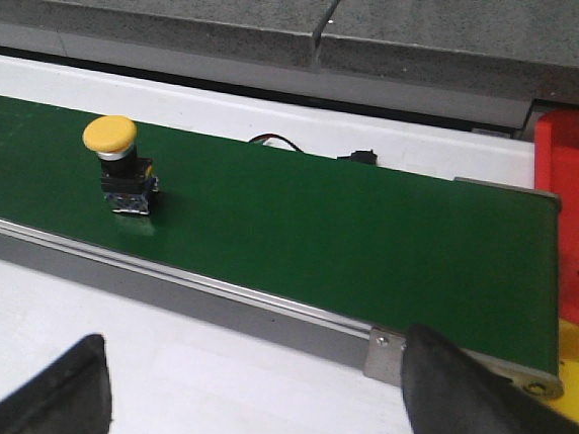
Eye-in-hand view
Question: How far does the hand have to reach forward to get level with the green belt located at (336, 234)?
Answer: About 25.1 cm, forward only.

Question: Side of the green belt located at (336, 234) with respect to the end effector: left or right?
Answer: Pretty sure it's right.

